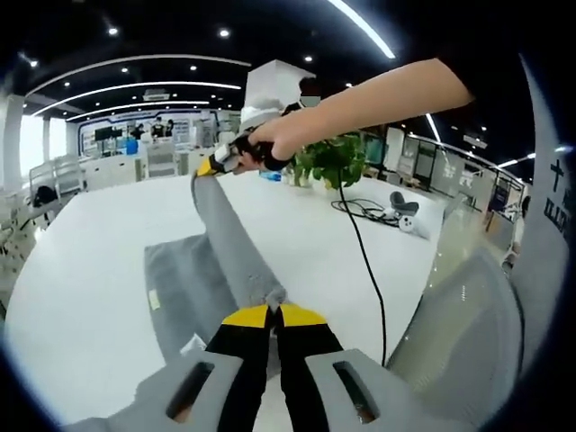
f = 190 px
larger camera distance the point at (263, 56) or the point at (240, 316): the point at (263, 56)
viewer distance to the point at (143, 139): 99 inches
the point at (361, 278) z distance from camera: 14 inches
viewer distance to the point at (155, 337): 7 inches
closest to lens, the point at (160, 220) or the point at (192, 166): the point at (160, 220)
